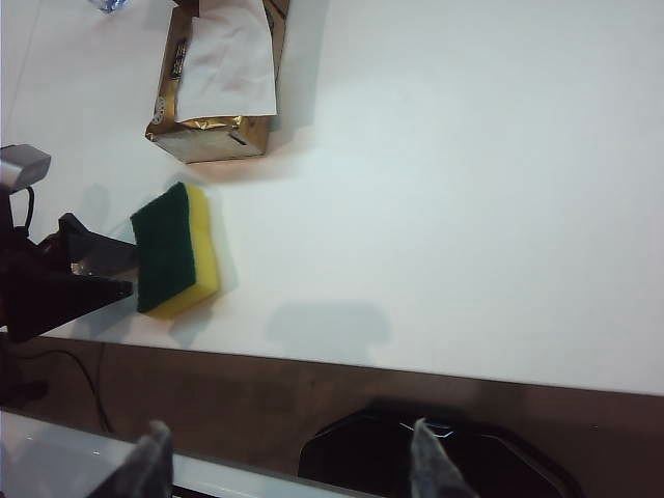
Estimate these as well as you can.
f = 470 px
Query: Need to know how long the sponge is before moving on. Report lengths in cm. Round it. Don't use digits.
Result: eleven centimetres
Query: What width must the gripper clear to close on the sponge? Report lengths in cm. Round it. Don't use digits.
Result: seven centimetres
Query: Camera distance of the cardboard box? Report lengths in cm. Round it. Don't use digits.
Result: forty centimetres
